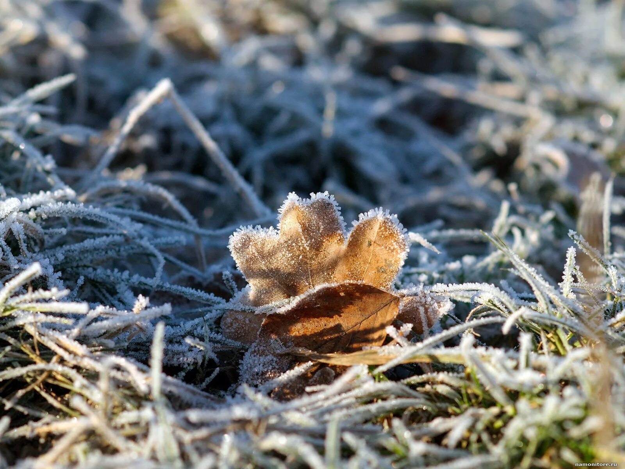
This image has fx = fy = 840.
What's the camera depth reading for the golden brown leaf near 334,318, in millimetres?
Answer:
279 mm
